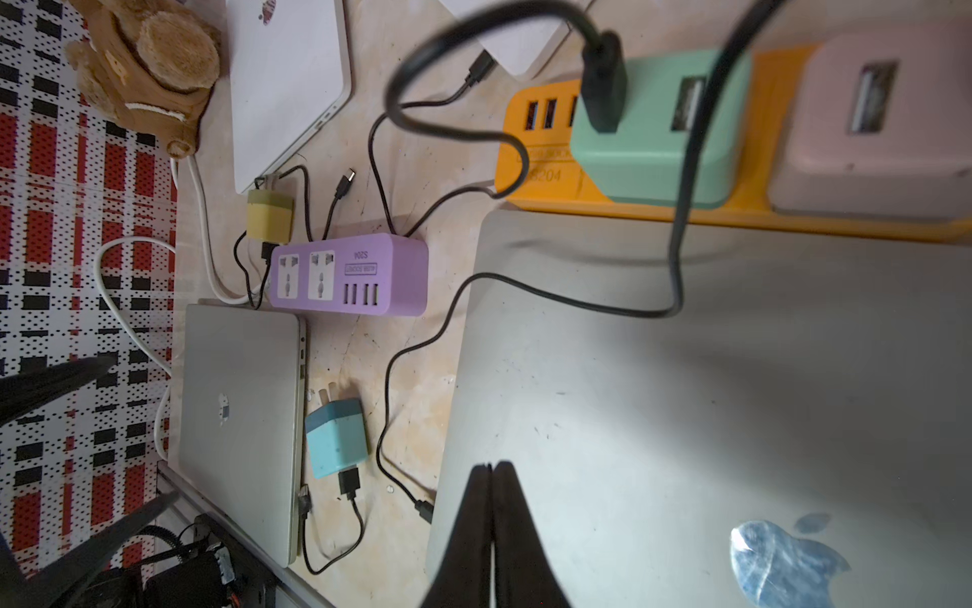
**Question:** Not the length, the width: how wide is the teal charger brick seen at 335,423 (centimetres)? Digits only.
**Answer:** 4.4

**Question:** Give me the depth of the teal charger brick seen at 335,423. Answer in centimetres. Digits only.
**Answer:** 24.8

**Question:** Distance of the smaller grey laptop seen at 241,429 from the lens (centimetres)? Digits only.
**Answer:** 36.1

